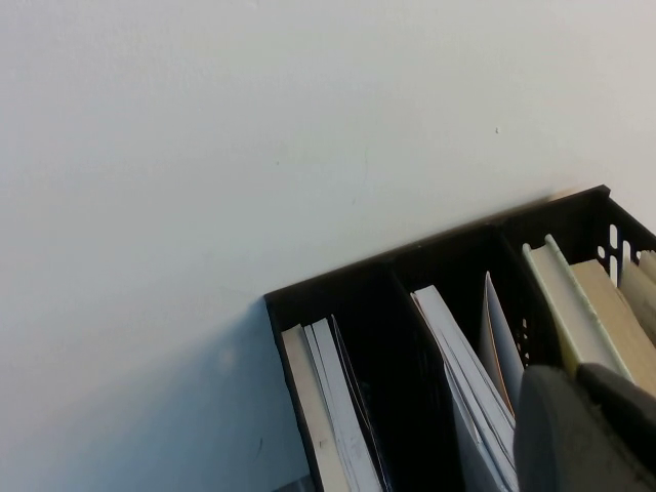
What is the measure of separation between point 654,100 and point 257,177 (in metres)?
0.28

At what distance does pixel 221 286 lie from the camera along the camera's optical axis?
1.188 ft

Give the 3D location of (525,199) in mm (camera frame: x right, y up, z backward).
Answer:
(138, 38, -426)

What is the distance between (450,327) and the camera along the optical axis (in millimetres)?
365

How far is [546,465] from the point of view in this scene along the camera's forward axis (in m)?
0.09

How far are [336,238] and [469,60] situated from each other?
0.408 ft

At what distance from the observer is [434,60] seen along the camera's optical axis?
1.045 ft

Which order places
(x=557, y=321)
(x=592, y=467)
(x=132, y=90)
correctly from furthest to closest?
(x=557, y=321) → (x=132, y=90) → (x=592, y=467)

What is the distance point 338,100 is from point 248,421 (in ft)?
0.87

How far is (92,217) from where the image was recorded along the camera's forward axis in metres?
0.30

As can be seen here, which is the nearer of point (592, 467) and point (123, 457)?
point (592, 467)

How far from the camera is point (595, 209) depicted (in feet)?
1.41

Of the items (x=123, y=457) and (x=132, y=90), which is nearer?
(x=132, y=90)

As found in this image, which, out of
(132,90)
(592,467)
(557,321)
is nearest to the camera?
(592,467)

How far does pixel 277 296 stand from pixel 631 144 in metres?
0.27

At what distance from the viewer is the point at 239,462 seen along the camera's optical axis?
1.648 ft

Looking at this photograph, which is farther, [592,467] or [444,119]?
[444,119]

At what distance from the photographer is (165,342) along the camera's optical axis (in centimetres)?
37.4

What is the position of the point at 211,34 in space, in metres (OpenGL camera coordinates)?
(-0.048, 0.093, -0.264)

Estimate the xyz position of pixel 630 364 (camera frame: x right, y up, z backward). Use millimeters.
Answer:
(180, -65, -367)

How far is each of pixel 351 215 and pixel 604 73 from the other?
0.17m

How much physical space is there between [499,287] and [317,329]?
12.8 centimetres

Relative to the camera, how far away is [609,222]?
1.377 ft
